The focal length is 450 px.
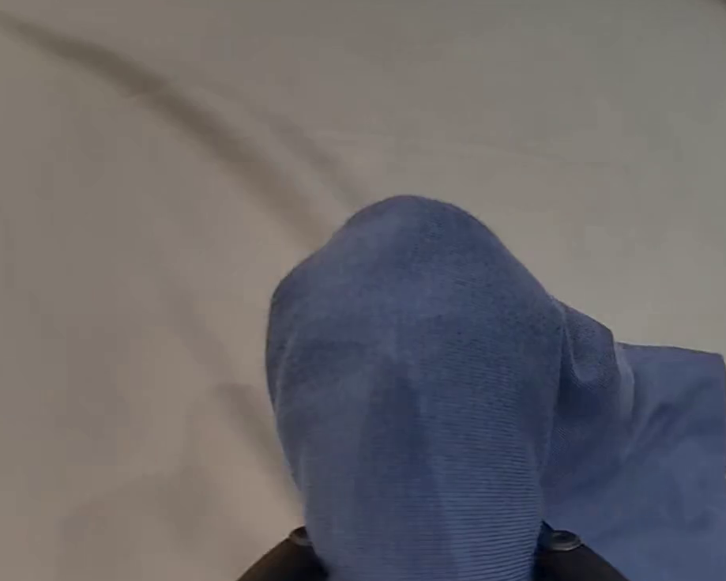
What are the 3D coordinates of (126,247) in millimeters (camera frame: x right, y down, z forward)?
(-127, -24, 222)

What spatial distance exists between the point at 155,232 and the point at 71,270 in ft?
0.17

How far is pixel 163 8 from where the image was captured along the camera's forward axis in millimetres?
349

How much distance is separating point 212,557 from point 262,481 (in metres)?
0.04

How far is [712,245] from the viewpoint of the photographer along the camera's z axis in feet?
0.85

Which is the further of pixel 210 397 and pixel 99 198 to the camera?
pixel 99 198

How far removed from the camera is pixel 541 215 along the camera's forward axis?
0.25m

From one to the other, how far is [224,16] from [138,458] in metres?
0.35

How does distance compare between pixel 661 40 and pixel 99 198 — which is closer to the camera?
pixel 99 198

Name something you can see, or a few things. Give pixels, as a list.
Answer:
- shirt (425, 447)

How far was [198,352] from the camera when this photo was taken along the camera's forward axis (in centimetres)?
19.9

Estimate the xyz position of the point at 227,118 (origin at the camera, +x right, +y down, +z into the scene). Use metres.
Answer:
(-0.088, -0.108, 0.268)

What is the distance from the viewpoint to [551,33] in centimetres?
38.6

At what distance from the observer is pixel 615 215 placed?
0.854ft

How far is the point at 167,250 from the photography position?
223 mm

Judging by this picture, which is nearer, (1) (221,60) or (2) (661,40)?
(1) (221,60)

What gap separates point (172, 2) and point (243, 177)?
26.5cm

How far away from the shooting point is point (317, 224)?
0.761ft
